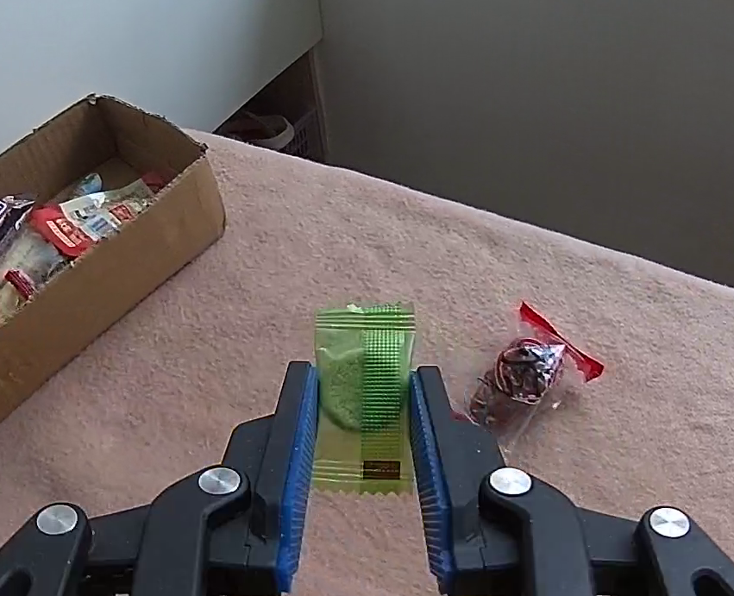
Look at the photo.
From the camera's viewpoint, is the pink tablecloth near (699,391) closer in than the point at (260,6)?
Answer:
Yes
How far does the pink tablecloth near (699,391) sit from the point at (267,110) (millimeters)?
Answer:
Close to 808 mm.
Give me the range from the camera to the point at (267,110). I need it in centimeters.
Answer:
The camera is 86.6 cm from the point at (267,110).
